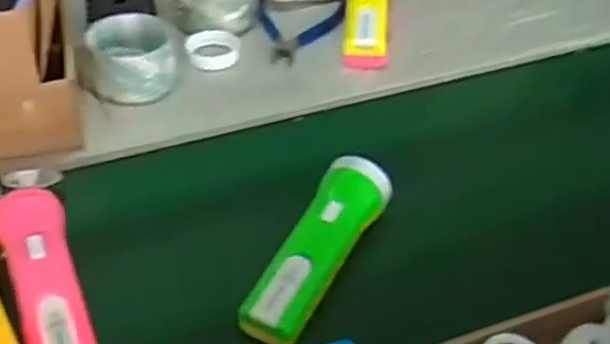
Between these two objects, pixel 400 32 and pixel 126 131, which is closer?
pixel 126 131

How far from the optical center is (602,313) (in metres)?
0.534

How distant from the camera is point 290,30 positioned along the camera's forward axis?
84.6 centimetres

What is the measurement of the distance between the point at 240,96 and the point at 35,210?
0.817 feet

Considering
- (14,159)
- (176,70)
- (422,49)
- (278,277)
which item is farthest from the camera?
(422,49)

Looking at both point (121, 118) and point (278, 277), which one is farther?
point (121, 118)

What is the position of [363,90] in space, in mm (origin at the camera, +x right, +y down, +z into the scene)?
(58, -81, 790)

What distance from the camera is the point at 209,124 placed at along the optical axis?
730mm

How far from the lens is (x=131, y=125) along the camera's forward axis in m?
0.738

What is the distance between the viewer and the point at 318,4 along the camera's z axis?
2.903 ft

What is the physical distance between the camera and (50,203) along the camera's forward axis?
593 mm

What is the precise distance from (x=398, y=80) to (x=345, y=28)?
0.263 ft

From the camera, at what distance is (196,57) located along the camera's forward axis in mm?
801

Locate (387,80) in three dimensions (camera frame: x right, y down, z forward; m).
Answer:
(0.082, -0.091, 0.795)

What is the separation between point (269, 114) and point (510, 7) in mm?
327

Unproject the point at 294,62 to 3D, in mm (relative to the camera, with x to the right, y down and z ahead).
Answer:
(-11, -111, 809)

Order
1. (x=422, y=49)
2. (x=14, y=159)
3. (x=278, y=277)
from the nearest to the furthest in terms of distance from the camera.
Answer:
(x=278, y=277), (x=14, y=159), (x=422, y=49)

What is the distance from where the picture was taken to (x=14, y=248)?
0.561 meters

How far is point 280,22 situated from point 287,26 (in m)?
0.012

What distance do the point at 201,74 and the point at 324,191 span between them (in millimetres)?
214

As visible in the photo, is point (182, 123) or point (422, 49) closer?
point (182, 123)

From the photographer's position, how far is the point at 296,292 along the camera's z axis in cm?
54.9

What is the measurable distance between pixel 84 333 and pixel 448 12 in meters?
0.561
